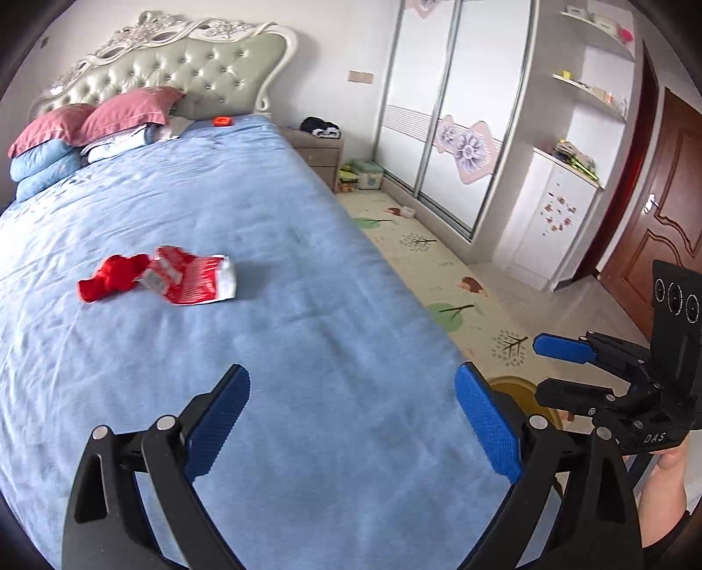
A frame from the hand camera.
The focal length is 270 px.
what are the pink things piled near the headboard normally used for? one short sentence They're pillows, used to rest your head on in bed.
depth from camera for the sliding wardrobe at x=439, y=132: 137.7 cm
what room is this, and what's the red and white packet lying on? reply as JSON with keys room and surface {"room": "bedroom", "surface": "blue bed sheet"}
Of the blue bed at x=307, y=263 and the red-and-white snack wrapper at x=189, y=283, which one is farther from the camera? the blue bed
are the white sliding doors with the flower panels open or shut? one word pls Shut
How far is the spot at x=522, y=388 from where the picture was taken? 53.3 cm
